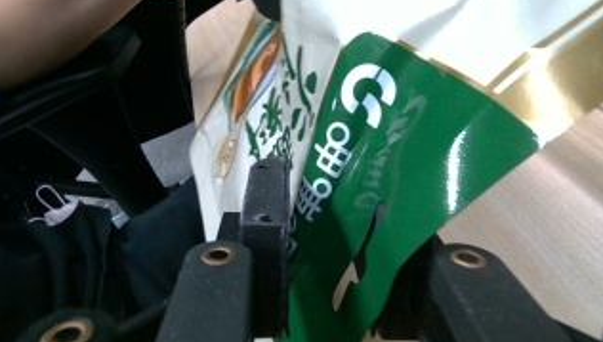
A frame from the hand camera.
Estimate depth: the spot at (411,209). around 7.7cm
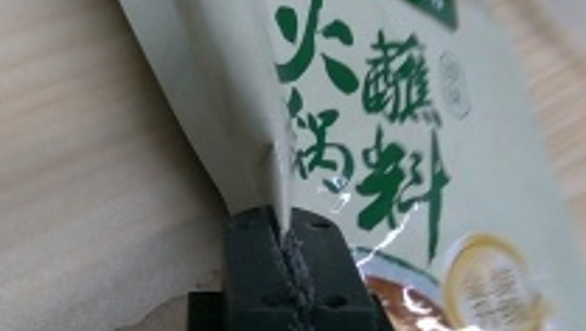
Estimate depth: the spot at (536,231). around 15.2cm
